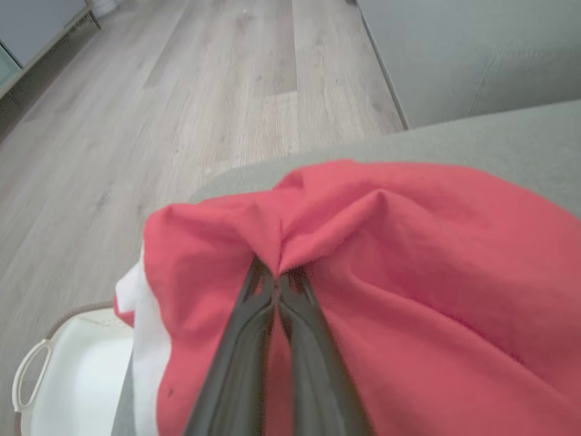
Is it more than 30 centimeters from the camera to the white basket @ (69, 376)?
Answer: Yep
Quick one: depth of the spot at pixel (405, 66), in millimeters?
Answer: It's 661 millimeters away.
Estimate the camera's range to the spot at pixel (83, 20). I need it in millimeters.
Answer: It's about 2335 millimeters away.
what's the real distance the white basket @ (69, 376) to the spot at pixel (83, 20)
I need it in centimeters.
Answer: Close to 297.1 centimeters.
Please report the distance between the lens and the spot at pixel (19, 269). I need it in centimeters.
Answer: Estimated at 82.2 centimeters.
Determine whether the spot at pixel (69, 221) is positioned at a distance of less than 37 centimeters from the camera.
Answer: Nope
